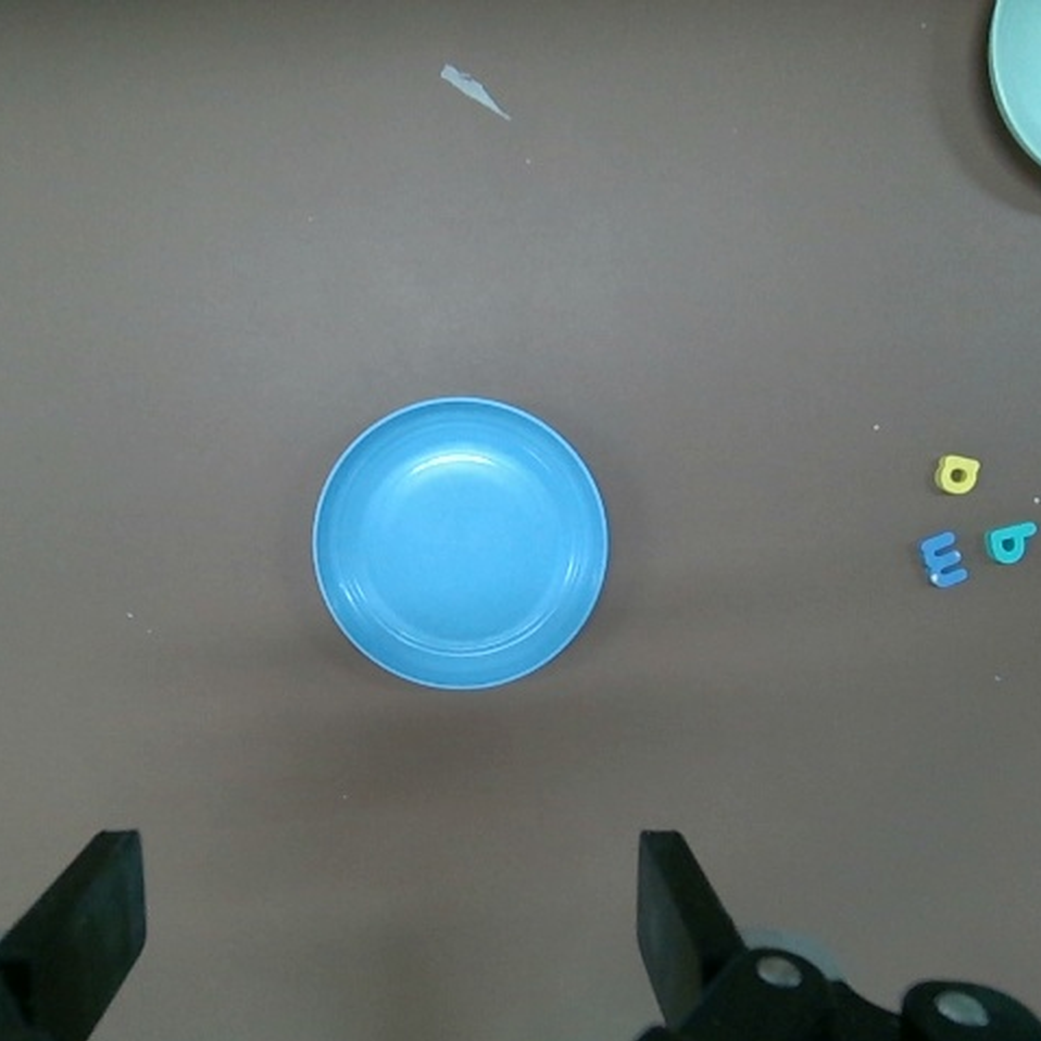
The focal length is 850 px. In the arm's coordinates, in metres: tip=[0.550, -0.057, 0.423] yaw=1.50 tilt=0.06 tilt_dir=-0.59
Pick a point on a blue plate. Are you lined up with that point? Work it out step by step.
Blue plate: at (461, 527)
Where the gripper would land: (450, 535)
Error right in the picture ≈ 0.008 m
Error up in the picture ≈ 0.006 m
Picture right, in the arm's axes = (cos(yaw), sin(yaw)) = (cos(1.50), sin(1.50)) = (0.071, 0.997)
Picture up, in the arm's axes = (-sin(yaw), cos(yaw)) = (-0.997, 0.071)
Move = error right × picture right + error up × picture up = 0.008 × (0.071, 0.997) + 0.006 × (-0.997, 0.071) = (-0.005, 0.008) m
Target = tip + move = (0.550, -0.057) + (-0.005, 0.008) = (0.545, -0.049) m
Distance to move = √((-0.005)² + 0.008²) = 0.009 m
Lined up (within 0.02 m)? 0.009 < 0.02, so yes
